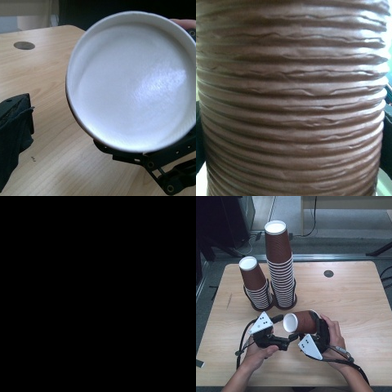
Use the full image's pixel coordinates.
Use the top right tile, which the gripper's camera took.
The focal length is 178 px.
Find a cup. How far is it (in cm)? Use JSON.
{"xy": [291, 101], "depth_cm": 5.0}
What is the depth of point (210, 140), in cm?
6.5
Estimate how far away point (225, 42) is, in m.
0.05
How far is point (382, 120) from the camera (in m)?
0.07
